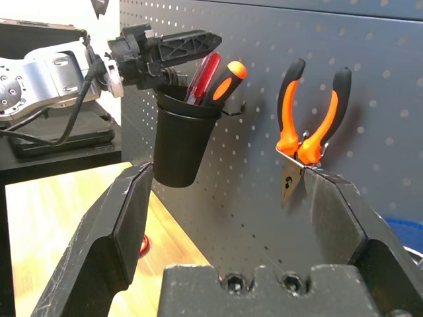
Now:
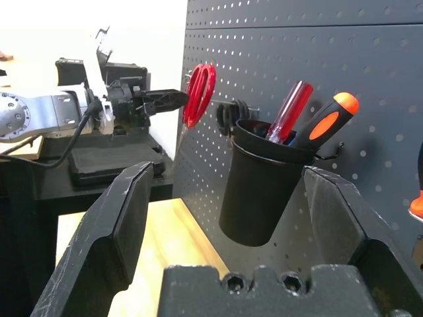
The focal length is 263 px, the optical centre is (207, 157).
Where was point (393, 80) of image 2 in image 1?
[272, 52]
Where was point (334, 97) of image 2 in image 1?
[228, 65]
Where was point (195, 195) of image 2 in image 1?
[142, 157]
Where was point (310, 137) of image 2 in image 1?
[214, 98]
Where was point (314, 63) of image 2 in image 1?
[224, 35]
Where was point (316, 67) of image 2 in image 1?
[225, 39]
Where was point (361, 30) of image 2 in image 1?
[253, 10]
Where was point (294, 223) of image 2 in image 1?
[217, 170]
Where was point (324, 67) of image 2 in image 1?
[230, 39]
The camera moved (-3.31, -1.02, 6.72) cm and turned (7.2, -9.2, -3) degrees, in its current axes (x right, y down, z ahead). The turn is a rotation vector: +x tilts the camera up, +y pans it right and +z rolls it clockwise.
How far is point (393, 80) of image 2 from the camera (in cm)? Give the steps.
Same point in image 1: (272, 52)
Lens distortion: small
Without the rotation = (272, 52) rotated by (-7.2, 9.2, 3) degrees = (320, 89)
Shift in x = 320 - 393 = -73 px
Pixels from centre = 320 - 207 = 113 px
Depth = (focal length * move right - pixels from centre * move ahead) / shift = (263 * (-3.31) - 113 * 6.72) / (-73) = (-870.53 - 759.36) / (-73) = -1629.89 / (-73) = 22.3 cm
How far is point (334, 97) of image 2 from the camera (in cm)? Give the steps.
Same point in image 1: (228, 65)
Lens distortion: small
Without the rotation = (228, 65) rotated by (-7.2, 9.2, 3) degrees = (274, 101)
Shift in x = 274 - 334 = -60 px
Pixels from centre = 274 - 207 = 67 px
Depth = (focal length * move right - pixels from centre * move ahead) / shift = (263 * (-3.31) - 67 * 6.72) / (-60) = (-870.53 - 450.24) / (-60) = -1320.77 / (-60) = 22.0 cm
